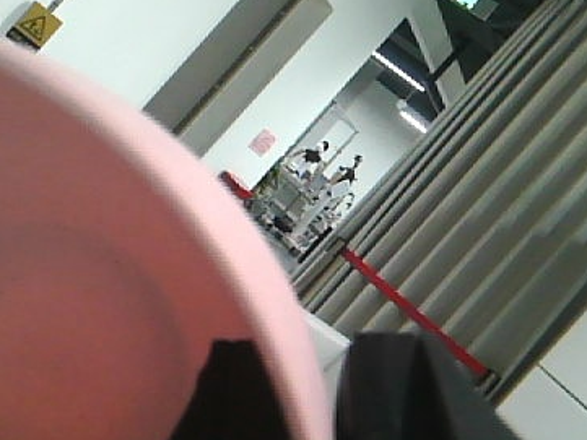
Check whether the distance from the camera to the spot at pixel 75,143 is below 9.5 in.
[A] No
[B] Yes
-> [B] Yes
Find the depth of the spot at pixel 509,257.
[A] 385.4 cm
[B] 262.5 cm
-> [A] 385.4 cm
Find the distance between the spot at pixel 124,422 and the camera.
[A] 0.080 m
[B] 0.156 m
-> [B] 0.156 m
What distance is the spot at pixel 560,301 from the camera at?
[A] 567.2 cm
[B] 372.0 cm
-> [B] 372.0 cm
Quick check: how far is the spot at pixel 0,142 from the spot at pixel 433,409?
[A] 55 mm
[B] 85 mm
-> [B] 85 mm
